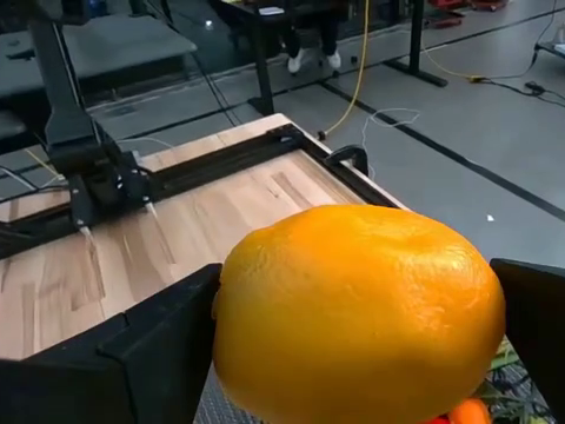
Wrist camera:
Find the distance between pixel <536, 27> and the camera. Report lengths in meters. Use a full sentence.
Pixel <536, 27> is at a depth of 3.794 meters.
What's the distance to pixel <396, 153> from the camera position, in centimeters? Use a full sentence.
The depth of pixel <396, 153> is 228.1 centimeters.
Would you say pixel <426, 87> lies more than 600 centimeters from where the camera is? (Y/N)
N
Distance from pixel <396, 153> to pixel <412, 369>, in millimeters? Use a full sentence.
Going straight from pixel <412, 369> to pixel <396, 153> covers 2340 millimeters.
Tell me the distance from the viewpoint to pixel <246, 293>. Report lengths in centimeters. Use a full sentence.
The distance from the camera to pixel <246, 293> is 8.5 centimeters.
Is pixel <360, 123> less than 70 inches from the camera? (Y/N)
N
